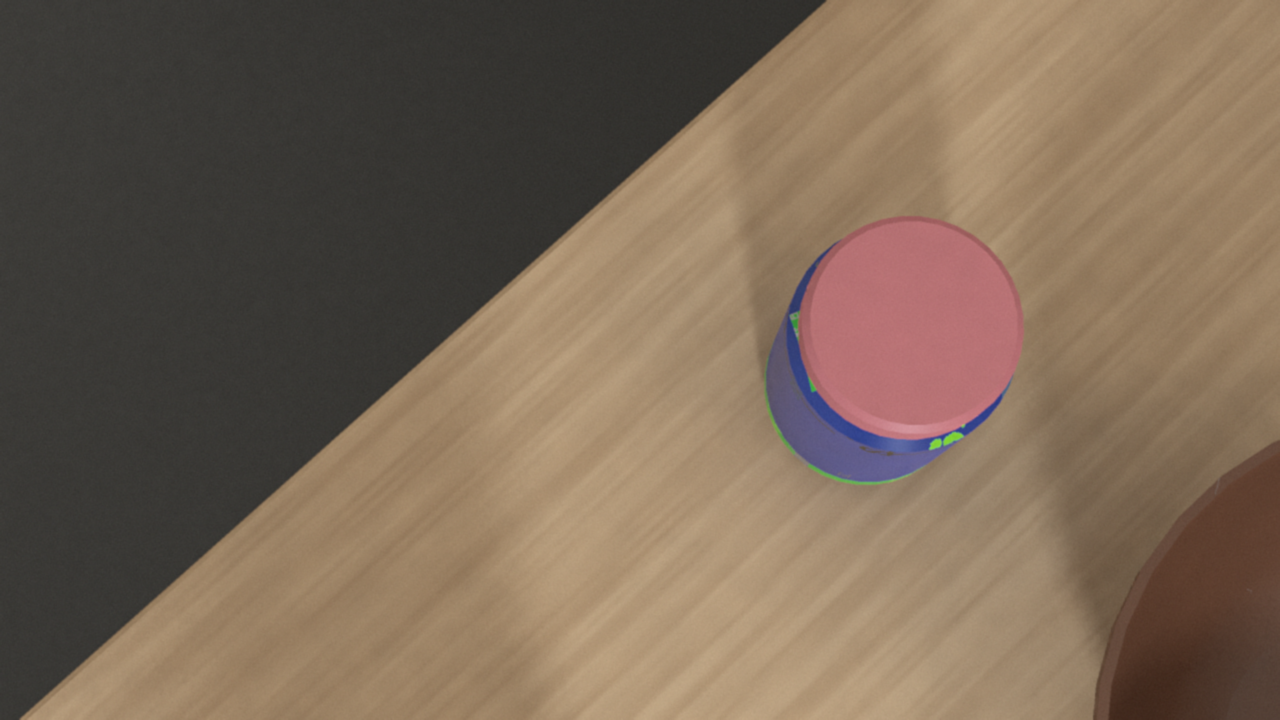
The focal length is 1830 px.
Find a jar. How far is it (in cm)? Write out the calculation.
Pixel: (893, 349)
Edges: (821, 254), (957, 441)
Span in the image = sqrt((957 - 821)^2 + (441 - 254)^2) = 231 px
Real span ≈ 6.2 cm
Distance from the camera = focal length * real span / span in the image = 1830 * 6.2 / 231 = 49.1 cm
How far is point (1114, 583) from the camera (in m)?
0.568
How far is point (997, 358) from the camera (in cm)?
47.0
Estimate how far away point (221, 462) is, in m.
1.229
